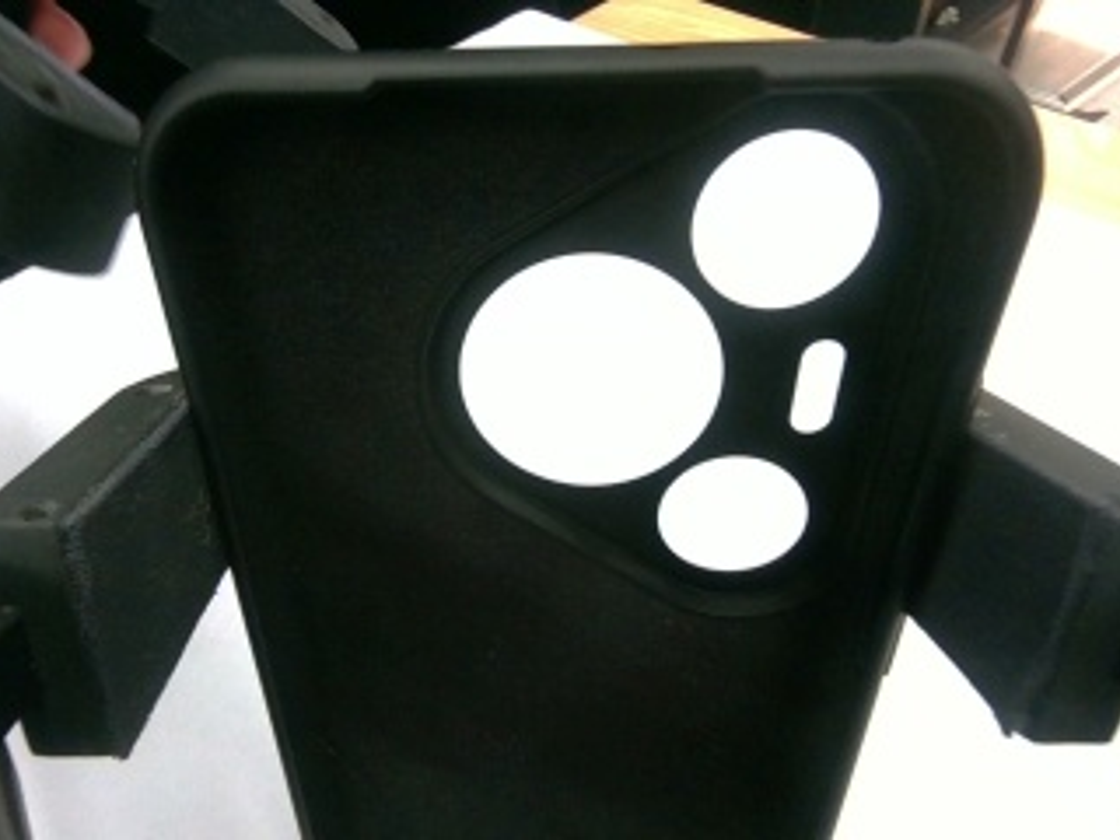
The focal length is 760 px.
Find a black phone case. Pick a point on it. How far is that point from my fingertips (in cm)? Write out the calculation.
Where the fingertips would meet: pixel (545, 464), depth ≈ 11.2 cm
Black phone case: pixel (540, 684), depth ≈ 8.8 cm
Forward = object depth - fingertip depth = 8.8 - 11.2 = -2.4 cm
Right of the fingertips ≈ -0.2 cm
Down from the fingertips ≈ 2.4 cm
Straight-line distance = √(forward² + right² + down²) = √((-2.4)² + (-0.2)² + 2.4²) = 3.4 cm
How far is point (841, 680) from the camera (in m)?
0.085
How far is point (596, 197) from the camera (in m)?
0.063
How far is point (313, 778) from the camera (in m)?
0.099
